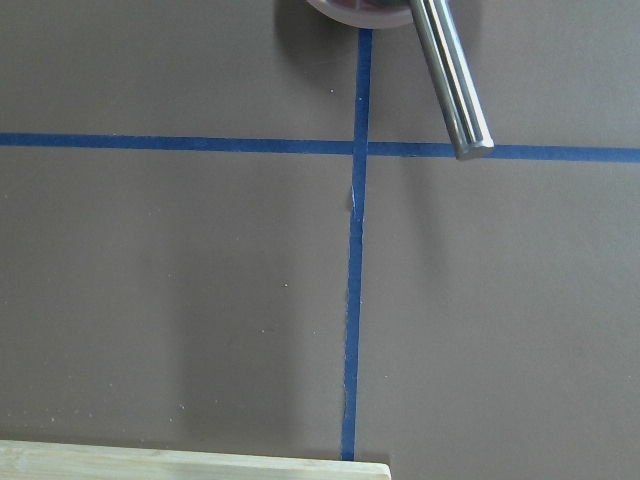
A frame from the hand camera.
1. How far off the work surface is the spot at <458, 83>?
about 4.3 inches
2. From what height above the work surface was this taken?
about 13.6 inches
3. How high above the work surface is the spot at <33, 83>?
about 0.0 inches
